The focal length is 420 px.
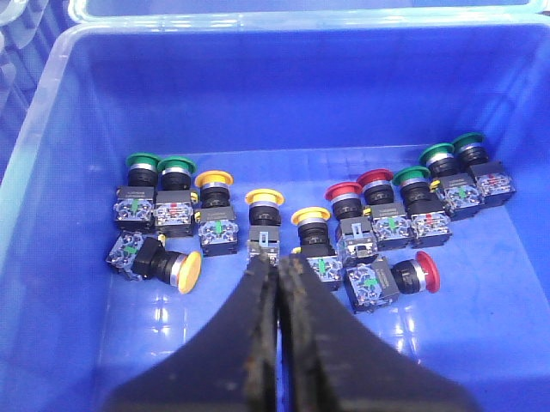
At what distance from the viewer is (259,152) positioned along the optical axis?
1.549 ft

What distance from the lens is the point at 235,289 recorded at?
96mm

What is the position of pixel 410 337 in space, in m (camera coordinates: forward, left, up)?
(0.365, -0.116, -0.130)

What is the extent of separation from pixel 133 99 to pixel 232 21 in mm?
120

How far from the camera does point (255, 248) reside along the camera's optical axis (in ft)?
1.228

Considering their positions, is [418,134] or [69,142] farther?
[418,134]

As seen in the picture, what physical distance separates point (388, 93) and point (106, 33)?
0.260m

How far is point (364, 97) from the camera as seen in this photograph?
418mm

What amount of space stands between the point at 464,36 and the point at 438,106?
0.272 ft

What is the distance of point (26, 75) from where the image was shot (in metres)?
0.379

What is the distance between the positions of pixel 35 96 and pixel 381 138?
33.6 centimetres

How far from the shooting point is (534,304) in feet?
1.266

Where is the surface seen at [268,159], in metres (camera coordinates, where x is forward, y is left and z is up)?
(0.468, 0.008, 0.031)

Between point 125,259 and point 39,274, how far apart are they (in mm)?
107

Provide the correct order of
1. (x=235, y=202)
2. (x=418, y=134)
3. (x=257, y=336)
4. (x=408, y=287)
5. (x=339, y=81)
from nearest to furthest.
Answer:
(x=257, y=336)
(x=408, y=287)
(x=339, y=81)
(x=235, y=202)
(x=418, y=134)

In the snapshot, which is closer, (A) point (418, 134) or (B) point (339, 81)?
(B) point (339, 81)

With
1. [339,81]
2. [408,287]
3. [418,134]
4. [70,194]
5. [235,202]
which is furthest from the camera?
[418,134]

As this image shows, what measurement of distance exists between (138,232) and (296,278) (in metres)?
0.313

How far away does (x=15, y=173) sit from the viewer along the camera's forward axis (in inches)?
10.24

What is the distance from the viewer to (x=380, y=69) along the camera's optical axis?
0.390 metres

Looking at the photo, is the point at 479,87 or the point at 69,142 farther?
the point at 479,87

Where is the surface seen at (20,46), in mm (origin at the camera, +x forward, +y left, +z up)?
(371, 223, 122)

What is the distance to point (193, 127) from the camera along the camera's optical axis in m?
0.433
